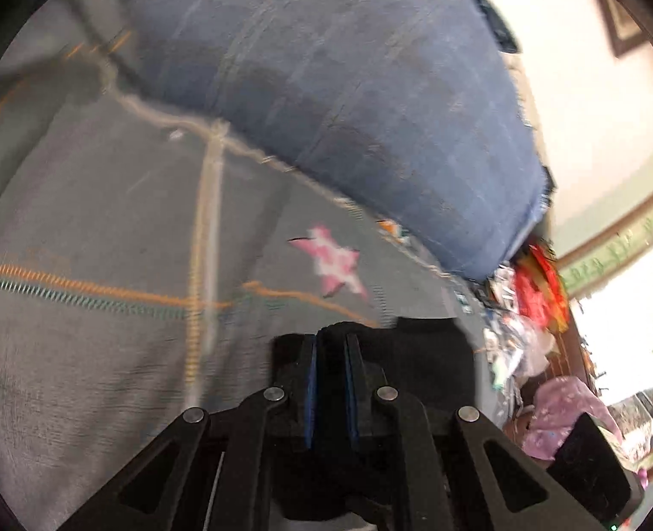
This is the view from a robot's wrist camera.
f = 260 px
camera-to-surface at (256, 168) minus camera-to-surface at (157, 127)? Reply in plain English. With the surface at (157, 127) set to zero depth, the surface at (256, 168) sits at 8.2 centimeters.
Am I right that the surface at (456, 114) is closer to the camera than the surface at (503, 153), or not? Yes
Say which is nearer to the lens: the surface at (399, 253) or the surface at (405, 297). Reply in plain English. Comparing how far the surface at (399, 253) and the surface at (405, 297) are from the camera, the nearer is the surface at (405, 297).
